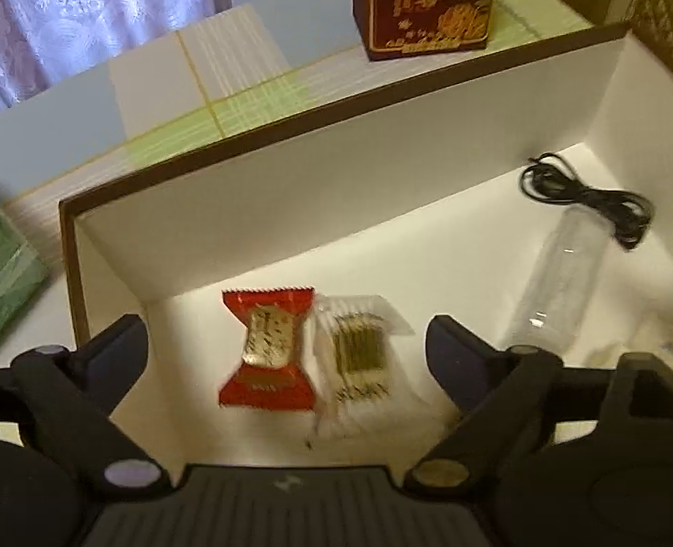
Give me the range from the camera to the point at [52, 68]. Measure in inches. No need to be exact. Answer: Roughly 47 inches
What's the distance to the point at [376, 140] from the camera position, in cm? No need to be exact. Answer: Roughly 26 centimetres
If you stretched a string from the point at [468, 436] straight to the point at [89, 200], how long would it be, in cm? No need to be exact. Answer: Roughly 20 centimetres
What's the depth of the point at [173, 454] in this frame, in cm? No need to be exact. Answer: Roughly 25 centimetres
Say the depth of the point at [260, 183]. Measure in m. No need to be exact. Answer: Roughly 0.25 metres
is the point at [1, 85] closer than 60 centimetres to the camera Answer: No
